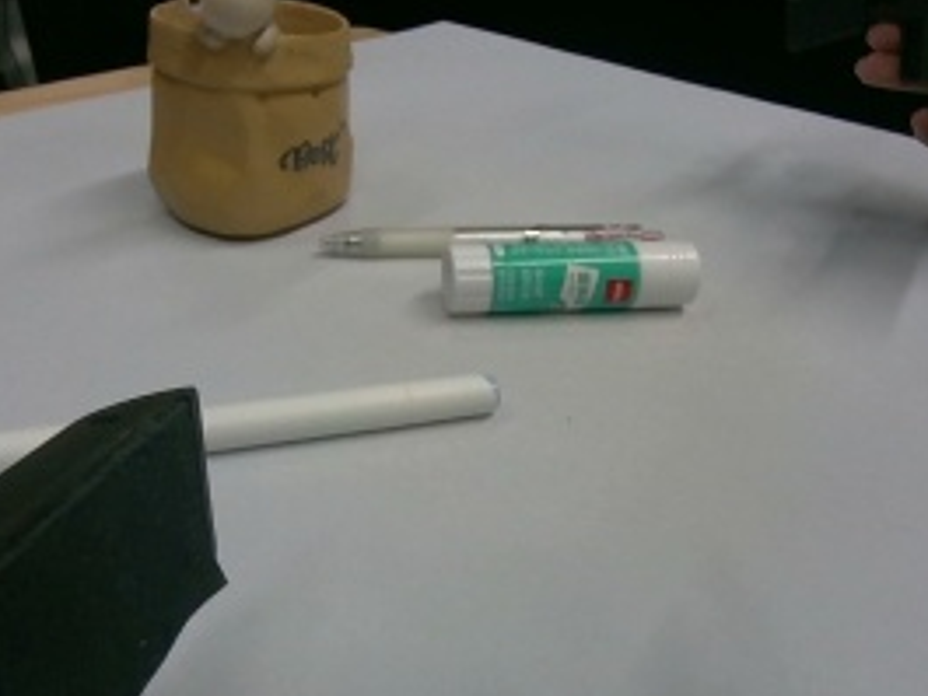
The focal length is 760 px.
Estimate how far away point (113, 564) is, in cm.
6.9
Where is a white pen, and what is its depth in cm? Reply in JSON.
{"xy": [372, 239], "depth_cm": 31.0}
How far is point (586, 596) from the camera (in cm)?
18.6
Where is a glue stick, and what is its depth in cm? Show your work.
Pixel: (502, 274)
Edge pixels: (442, 278), (698, 278)
Size in pixels = 698 - 442 = 256 px
Physical size: about 9.8 cm
Depth = focal length * physical size / size in pixels = 760 * 9.8 / 256 = 29.1 cm
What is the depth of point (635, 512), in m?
0.210
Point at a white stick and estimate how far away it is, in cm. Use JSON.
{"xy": [250, 424], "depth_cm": 20.9}
